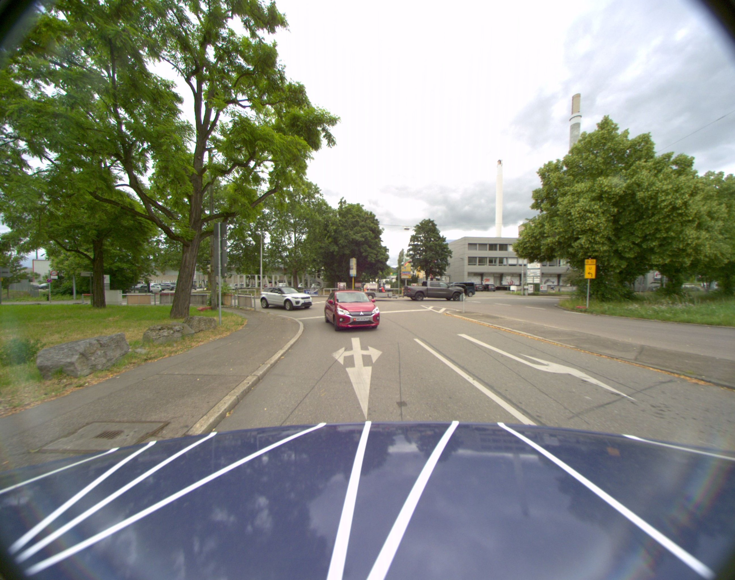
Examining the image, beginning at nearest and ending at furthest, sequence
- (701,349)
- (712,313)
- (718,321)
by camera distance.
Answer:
(701,349)
(718,321)
(712,313)

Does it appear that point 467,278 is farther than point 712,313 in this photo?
Yes

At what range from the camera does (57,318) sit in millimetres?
11663

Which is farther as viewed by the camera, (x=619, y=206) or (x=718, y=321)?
(x=619, y=206)

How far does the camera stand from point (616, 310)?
16030mm

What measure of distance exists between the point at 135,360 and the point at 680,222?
2447 centimetres

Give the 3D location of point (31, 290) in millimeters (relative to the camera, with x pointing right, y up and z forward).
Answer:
(-55056, 321, 42112)

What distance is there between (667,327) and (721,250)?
18.0m

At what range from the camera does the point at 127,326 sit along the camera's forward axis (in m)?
9.87

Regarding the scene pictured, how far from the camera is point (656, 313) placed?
43.3ft

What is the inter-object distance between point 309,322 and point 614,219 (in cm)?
2107

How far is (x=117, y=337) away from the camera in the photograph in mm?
7852

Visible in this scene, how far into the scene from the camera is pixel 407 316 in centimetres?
1457

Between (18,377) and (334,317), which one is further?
(334,317)

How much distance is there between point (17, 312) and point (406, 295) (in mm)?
24539

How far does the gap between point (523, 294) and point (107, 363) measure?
4793 centimetres

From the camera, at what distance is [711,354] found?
21.5ft

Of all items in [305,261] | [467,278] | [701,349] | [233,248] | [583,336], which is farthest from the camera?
[467,278]

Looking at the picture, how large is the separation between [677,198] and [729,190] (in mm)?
19997

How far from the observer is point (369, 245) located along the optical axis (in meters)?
39.4

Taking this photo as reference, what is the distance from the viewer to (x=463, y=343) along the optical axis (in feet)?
25.3

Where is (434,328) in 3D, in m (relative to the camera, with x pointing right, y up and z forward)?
(2.69, -1.45, 10.55)

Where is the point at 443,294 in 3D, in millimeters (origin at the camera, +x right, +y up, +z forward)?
(7103, -200, 24456)
